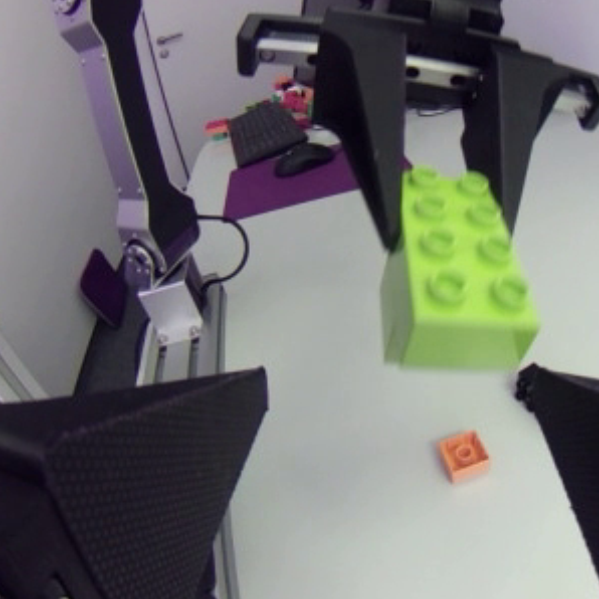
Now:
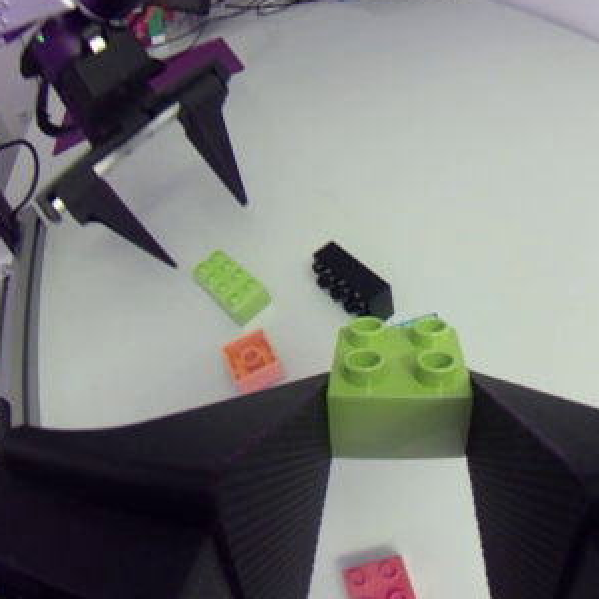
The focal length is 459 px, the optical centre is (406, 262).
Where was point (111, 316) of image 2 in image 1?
[312, 397]
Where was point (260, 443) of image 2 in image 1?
on the gripper
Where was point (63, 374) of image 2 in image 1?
[257, 442]
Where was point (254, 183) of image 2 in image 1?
hidden
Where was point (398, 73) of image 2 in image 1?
[565, 199]
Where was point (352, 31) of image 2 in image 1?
hidden
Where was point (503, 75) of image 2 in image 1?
out of view
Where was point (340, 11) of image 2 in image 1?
hidden
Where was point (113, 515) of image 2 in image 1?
on the gripper
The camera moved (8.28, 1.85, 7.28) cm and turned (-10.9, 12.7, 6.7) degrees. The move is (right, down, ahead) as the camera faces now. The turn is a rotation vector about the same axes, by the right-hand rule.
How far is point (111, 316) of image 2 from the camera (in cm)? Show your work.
Same point in image 1: (312, 397)
Lens distortion: too large to triangulate
Depth by eye ≈ 33.2 cm
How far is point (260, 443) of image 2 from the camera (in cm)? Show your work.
Same point in image 1: it moves with the camera, so can't triangulate
Depth by eye ≈ 5.7 cm
